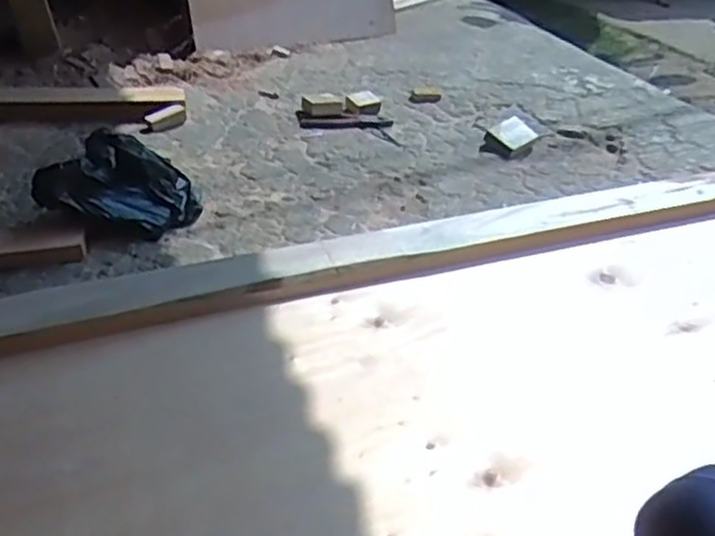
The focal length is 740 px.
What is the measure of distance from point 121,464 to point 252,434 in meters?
0.129

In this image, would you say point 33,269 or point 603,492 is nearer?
point 603,492

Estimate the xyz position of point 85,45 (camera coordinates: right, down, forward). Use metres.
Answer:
(-0.604, -0.494, 1.636)

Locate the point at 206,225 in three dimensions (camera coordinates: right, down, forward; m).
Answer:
(-0.244, -0.068, 1.193)

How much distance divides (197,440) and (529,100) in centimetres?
120.4

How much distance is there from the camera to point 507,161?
1.443 m

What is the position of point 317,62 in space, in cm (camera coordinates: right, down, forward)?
(-9.5, -49.1, 175.7)

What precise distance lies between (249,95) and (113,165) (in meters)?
0.518

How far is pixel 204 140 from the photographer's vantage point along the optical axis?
1414 millimetres

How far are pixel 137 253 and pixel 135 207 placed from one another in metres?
0.077

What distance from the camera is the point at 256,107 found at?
1555mm

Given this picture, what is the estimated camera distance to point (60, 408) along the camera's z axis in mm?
763

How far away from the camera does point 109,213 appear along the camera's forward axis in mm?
1124

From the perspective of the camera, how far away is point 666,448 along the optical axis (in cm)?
77.5

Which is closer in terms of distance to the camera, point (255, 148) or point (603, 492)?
point (603, 492)

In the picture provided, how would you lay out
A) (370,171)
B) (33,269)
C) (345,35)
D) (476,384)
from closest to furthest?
(476,384), (33,269), (370,171), (345,35)

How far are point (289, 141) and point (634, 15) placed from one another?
1639 mm

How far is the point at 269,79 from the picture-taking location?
5.518ft

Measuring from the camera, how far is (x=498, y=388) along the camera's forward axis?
82.8 centimetres

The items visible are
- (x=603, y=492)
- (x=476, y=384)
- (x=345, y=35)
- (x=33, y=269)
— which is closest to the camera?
(x=603, y=492)

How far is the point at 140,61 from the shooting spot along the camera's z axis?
64.09 inches

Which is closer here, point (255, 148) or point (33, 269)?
point (33, 269)

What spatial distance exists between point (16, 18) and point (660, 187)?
4.216ft
